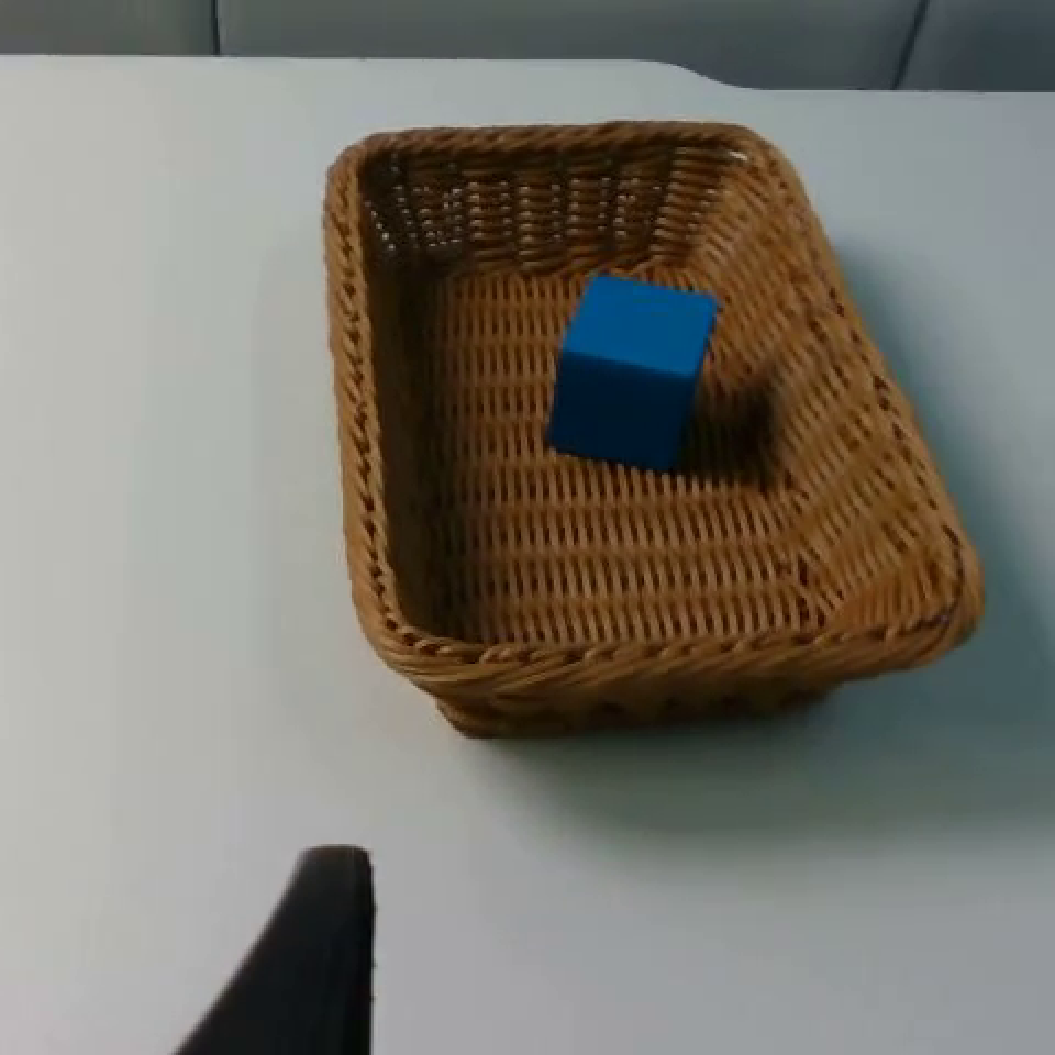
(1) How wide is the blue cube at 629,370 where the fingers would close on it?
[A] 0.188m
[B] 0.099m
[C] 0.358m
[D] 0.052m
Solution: [D] 0.052m
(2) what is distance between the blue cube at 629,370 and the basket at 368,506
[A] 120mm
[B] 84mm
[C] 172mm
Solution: [A] 120mm
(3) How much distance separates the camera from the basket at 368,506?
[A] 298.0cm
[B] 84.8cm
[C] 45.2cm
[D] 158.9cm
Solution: [C] 45.2cm
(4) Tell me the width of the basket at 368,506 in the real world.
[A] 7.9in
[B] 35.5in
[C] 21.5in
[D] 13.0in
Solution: [A] 7.9in
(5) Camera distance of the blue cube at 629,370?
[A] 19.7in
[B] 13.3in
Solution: [A] 19.7in
